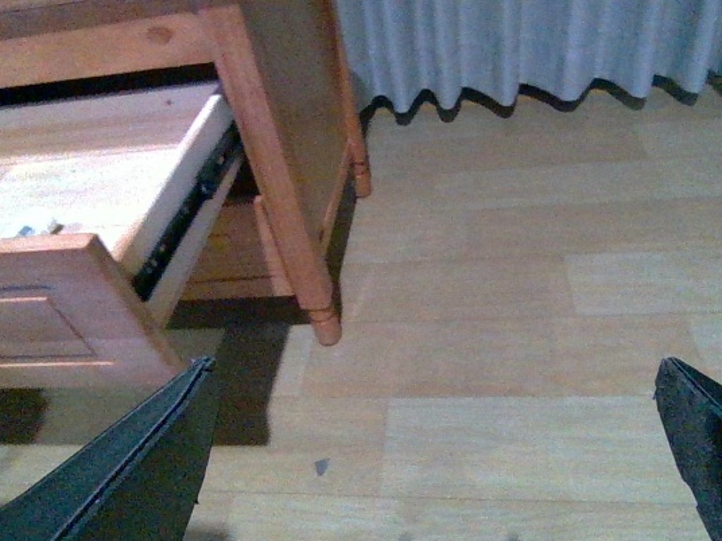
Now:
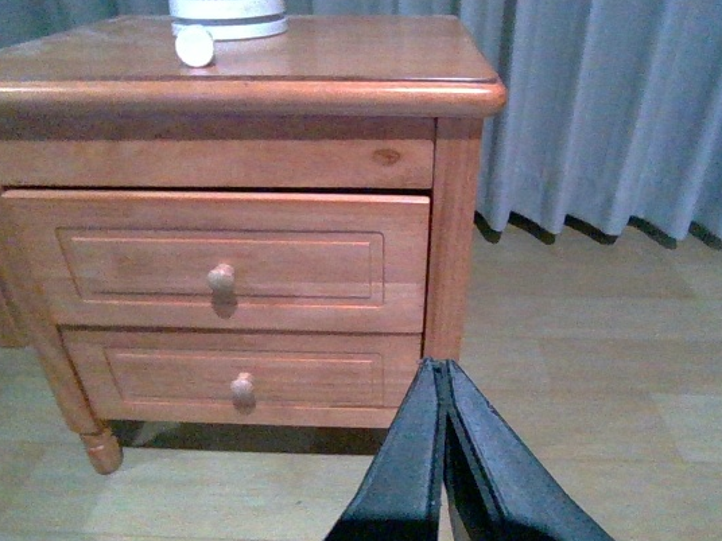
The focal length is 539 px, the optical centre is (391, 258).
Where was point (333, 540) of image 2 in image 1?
on the gripper
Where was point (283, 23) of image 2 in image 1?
out of view
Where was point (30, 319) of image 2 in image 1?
hidden
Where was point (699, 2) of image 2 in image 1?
out of view
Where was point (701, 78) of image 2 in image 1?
out of view
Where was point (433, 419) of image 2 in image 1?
on the gripper
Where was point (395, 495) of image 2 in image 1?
on the gripper
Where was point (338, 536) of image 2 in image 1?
on the gripper
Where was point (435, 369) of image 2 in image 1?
on the gripper
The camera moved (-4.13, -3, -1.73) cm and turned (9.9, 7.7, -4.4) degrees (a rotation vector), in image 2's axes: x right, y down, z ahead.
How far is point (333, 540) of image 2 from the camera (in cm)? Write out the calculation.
In image 1: it moves with the camera, so can't triangulate
Estimated depth ≈ 6.0 cm
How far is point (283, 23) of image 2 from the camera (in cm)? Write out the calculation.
In image 1: out of view, so can't triangulate
Estimated depth ≈ 63.4 cm
